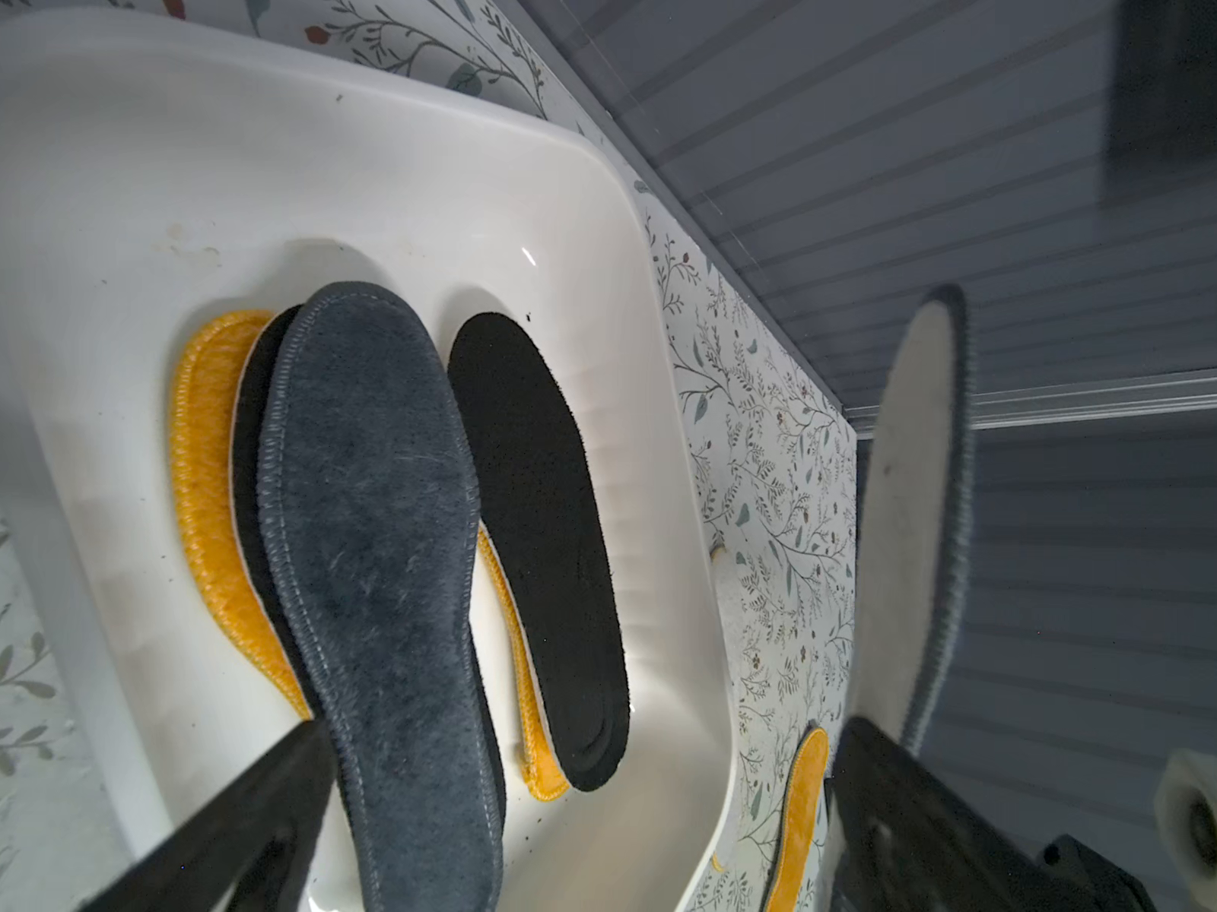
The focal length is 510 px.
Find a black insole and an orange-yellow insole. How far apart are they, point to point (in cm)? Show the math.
Black insole: pixel (538, 498), depth ≈ 26.1 cm
Orange-yellow insole: pixel (213, 359), depth ≈ 17.5 cm
Difference across the image ≈ 11.6 cm
Depth difference = 26.1 − 17.5 = 8.6 cm
Straight-line distance = √(difference across the image² + depth difference²) = √(11.6² + 8.6²) = 14.4 cm
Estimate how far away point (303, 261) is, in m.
0.204
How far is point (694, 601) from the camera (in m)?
0.299
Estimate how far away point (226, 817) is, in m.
0.070
